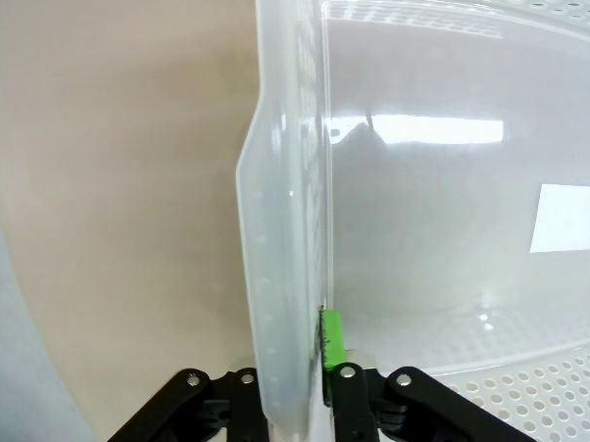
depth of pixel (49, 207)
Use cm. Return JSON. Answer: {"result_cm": 17}
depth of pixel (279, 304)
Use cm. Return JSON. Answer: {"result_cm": 9}
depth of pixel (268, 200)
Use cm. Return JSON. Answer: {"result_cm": 8}
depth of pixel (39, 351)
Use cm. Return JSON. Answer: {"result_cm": 21}
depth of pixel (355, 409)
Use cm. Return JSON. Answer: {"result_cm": 8}
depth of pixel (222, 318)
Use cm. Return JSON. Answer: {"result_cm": 19}
